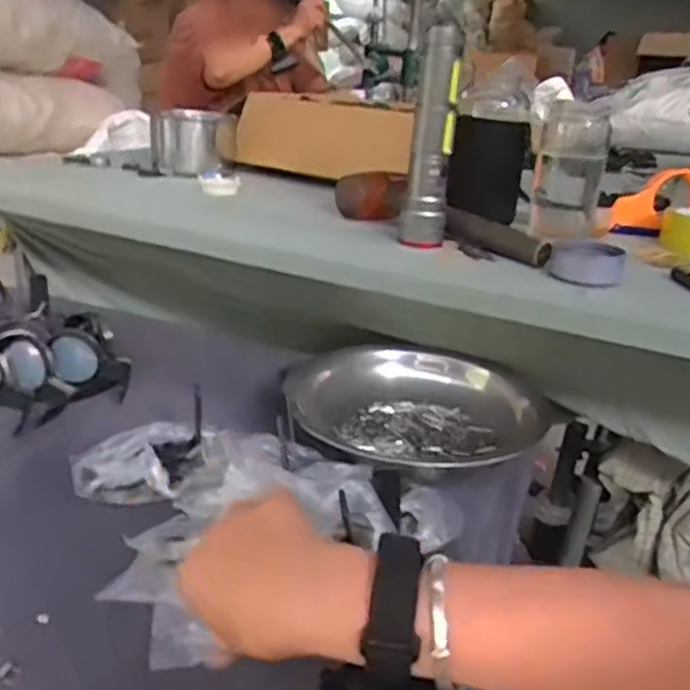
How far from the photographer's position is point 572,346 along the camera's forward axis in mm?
738

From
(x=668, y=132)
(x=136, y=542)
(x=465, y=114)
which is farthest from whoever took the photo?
(x=668, y=132)

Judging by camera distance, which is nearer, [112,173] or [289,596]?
[289,596]

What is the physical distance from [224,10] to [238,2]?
0.042 m

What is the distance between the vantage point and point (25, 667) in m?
0.461

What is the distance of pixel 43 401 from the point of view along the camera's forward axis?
29.88 inches

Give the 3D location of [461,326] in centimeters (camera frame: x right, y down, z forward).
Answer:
(13.2, -2.2, 81.8)

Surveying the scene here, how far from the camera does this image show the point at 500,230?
747 mm

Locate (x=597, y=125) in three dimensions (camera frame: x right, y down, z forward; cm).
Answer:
(24.9, -21.7, 71.3)

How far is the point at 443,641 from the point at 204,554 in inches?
5.47

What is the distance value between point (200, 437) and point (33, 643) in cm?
22.6

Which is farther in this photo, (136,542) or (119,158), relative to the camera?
(119,158)

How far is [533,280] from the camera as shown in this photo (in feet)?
2.219

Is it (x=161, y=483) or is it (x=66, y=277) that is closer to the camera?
(x=161, y=483)

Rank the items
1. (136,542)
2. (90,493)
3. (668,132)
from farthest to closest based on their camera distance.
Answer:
(668,132)
(90,493)
(136,542)

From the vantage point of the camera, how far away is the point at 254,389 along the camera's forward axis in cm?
83.6

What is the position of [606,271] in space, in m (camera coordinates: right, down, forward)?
(0.243, -0.068, 0.669)

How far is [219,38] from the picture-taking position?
5.655ft

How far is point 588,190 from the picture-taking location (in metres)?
0.747

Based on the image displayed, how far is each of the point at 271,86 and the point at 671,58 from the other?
1594mm

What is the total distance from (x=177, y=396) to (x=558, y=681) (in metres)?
0.529

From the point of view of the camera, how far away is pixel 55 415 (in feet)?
2.370

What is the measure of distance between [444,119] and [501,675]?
536 millimetres
